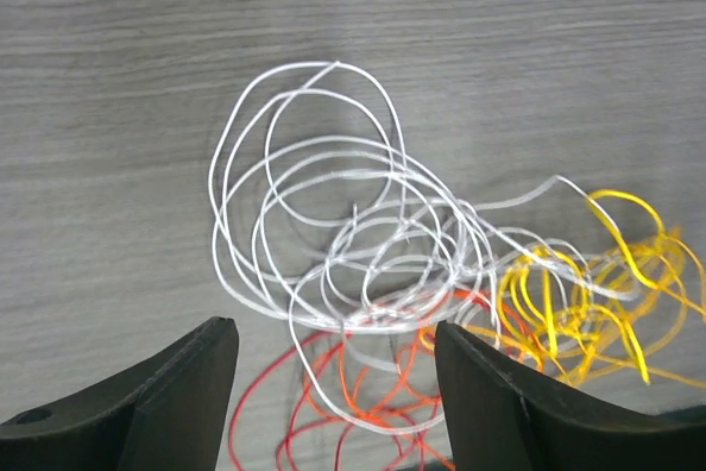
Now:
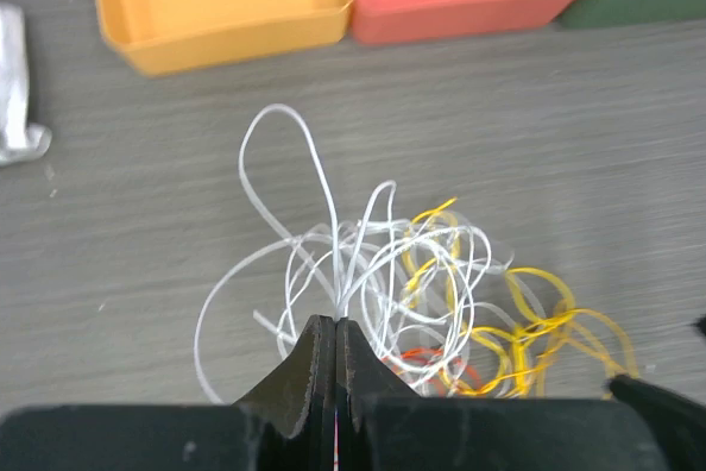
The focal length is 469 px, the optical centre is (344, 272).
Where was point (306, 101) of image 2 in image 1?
out of view
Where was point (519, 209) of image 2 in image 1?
[631, 76]
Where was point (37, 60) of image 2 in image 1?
out of view
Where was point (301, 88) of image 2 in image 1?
out of view
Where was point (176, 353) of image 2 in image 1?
[80, 285]
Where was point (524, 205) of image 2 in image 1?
[639, 68]
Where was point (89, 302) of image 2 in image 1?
out of view
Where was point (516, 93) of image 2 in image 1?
out of view
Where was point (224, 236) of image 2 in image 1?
[149, 84]
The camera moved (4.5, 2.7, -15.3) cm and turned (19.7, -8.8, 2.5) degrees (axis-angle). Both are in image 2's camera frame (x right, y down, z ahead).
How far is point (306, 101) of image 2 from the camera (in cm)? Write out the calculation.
Match in image 1: out of view, so can't triangulate
Estimated depth ≈ 39.4 cm
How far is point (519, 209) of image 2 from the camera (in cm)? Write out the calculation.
Match in image 1: (631, 76)
Lens distortion: small
With the camera's turn undone = (631, 76) rotated by (-19.7, 8.8, -2.5) degrees = (704, 223)
Shift in x = 704 - 519 = 185 px
Pixels from centre = 704 - 344 = 360 px
Depth = (focal length × move right - pixels from centre × move ahead) / shift = (469 × 4.5 - 360 × (-15.3)) / 185 = (2110.5 - (-5508)) / 185 = 7618.5 / 185 = 41.2 cm
